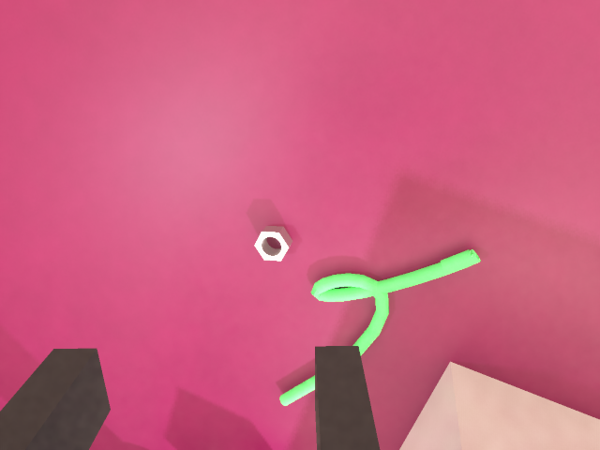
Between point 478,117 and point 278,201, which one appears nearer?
point 478,117

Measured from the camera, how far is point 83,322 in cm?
28.1

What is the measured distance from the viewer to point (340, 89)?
0.617 feet

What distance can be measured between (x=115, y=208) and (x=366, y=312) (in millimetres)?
152

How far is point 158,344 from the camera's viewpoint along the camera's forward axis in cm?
27.2

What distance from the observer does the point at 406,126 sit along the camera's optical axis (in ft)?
0.614

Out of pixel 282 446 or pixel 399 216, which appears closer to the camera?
pixel 399 216

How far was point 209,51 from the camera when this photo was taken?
0.196 m

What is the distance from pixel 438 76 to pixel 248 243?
12.3 centimetres

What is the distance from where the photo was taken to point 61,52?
0.214 metres

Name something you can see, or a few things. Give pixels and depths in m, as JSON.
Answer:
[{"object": "nut", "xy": [269, 250], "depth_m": 0.222}]

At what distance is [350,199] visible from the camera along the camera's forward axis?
206 mm

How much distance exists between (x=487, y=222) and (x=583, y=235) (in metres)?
0.040

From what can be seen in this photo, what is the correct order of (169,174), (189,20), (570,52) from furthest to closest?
(169,174) → (189,20) → (570,52)

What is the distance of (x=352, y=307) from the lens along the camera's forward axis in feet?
0.747

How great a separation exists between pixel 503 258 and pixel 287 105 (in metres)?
0.124

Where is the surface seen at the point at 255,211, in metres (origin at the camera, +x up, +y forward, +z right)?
(0.007, 0.220, -0.023)

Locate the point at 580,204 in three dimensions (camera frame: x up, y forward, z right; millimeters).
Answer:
(9, 182, 121)
